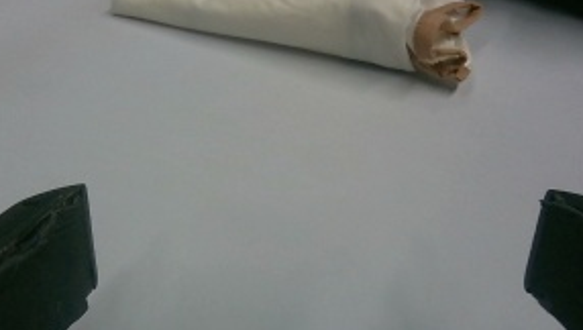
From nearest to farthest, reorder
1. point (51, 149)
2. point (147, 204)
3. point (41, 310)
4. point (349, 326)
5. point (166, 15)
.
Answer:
1. point (41, 310)
2. point (349, 326)
3. point (147, 204)
4. point (51, 149)
5. point (166, 15)

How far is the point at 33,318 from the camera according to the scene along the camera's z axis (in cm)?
6.8

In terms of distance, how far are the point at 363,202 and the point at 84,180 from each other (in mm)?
117

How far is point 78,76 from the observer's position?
0.797ft

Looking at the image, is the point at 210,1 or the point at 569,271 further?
the point at 210,1

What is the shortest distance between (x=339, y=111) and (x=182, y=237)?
0.358 feet

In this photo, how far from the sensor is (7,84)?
23.3 centimetres

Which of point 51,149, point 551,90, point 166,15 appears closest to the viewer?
point 51,149

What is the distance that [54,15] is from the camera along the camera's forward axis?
0.988ft

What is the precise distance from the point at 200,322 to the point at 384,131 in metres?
0.129

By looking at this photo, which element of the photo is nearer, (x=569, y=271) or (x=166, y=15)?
(x=569, y=271)

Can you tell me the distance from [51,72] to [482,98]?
9.48 inches

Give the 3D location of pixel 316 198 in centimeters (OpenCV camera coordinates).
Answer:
(1.0, 1.4, 18.2)

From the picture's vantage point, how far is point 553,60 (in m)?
0.294

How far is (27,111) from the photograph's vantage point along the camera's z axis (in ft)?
0.711

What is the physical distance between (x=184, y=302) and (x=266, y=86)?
0.449 feet

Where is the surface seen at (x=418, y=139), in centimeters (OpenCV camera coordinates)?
(6.1, -1.2, 21.7)

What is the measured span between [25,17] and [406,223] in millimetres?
285

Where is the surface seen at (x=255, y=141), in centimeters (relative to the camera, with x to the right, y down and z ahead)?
(-1.7, -1.1, 20.8)

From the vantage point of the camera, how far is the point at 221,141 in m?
0.207

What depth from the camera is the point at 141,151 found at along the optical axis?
197mm

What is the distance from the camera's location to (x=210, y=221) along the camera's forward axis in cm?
17.0
